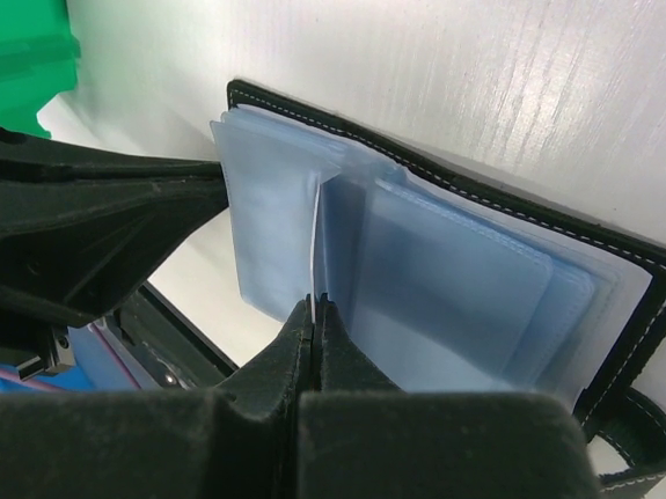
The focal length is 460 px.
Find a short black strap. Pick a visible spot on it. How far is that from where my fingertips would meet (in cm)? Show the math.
Where the fingertips would meet: pixel (318, 310), depth ≈ 14.9 cm
Short black strap: pixel (641, 432), depth ≈ 11.5 cm
Ahead = object depth − fingertip depth = 11.5 − 14.9 = -3.4 cm
Right of the fingertips ≈ 8.4 cm
Down from the fingertips ≈ 2.7 cm
Total distance = √(ahead² + right² + down²) = √((-3.4)² + 8.4² + 2.7²) = 9.5 cm
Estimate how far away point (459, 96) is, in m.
0.114
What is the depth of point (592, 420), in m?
0.123
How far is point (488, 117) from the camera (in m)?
0.112
